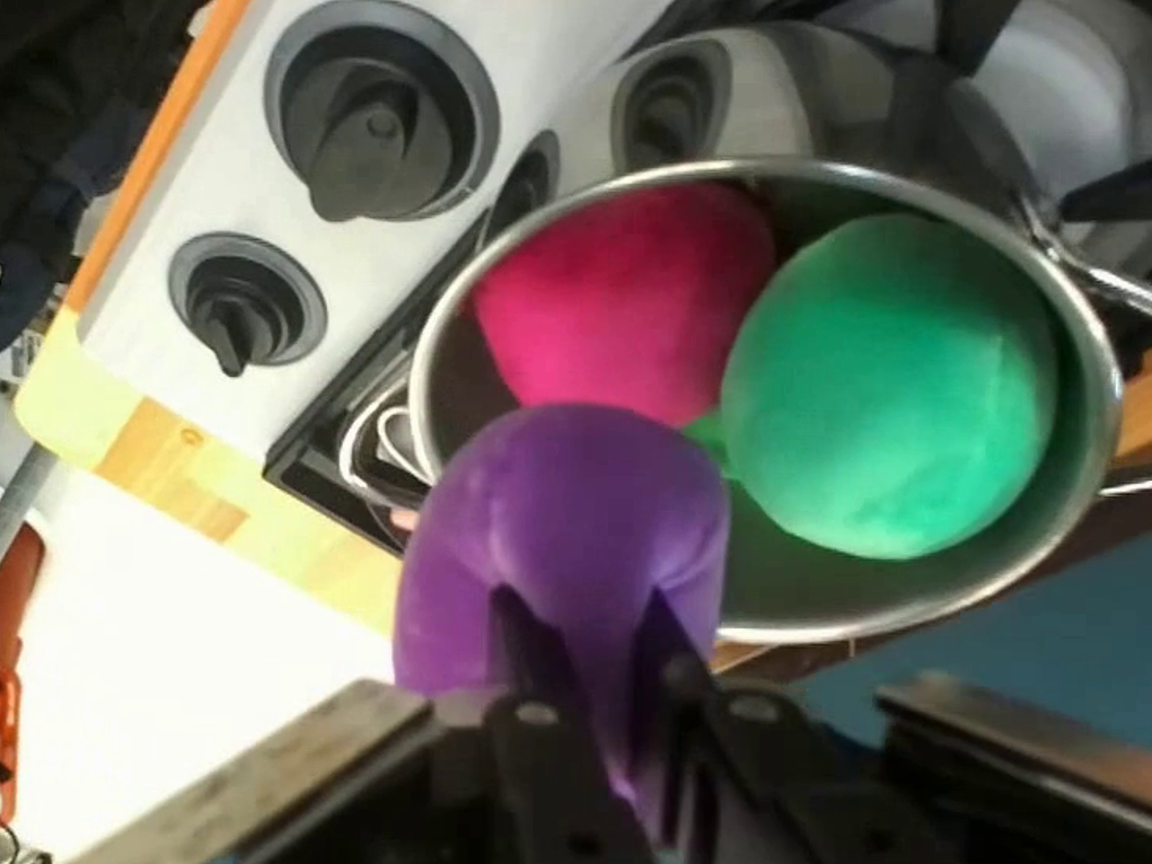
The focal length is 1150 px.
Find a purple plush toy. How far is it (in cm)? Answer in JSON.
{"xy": [577, 503], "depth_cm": 15.7}
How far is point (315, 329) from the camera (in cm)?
33.5
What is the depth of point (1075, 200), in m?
0.24
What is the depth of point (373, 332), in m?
0.33
